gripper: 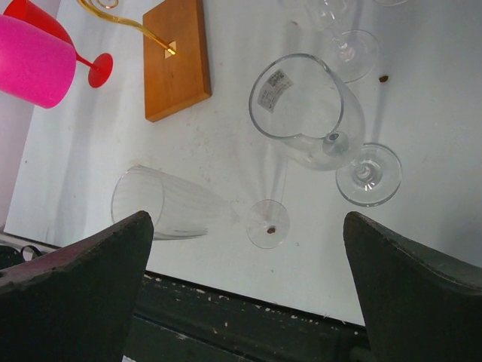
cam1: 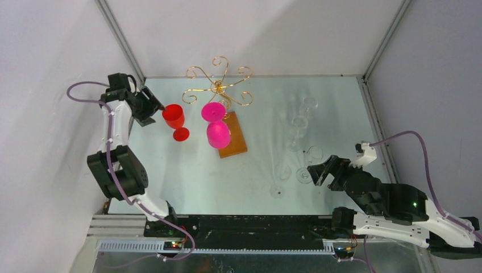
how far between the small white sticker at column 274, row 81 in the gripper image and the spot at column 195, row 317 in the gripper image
Around 34.2 centimeters, point to point.
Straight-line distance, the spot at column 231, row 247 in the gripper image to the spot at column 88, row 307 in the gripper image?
Estimated: 33.2 centimeters.
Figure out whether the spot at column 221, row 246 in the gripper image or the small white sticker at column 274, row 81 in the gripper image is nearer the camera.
Closer: the small white sticker at column 274, row 81 in the gripper image
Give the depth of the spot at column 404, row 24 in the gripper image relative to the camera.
It's about 36.0 centimeters away.
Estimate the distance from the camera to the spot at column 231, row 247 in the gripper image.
Around 41.9 centimeters.
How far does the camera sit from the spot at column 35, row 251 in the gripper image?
62.4 centimeters from the camera.
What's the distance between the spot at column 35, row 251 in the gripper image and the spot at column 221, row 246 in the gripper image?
I get 42.1 centimeters.
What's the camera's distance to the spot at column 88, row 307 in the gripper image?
9.2 centimeters, roughly.
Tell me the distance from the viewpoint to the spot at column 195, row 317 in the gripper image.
Around 42.2 centimeters.
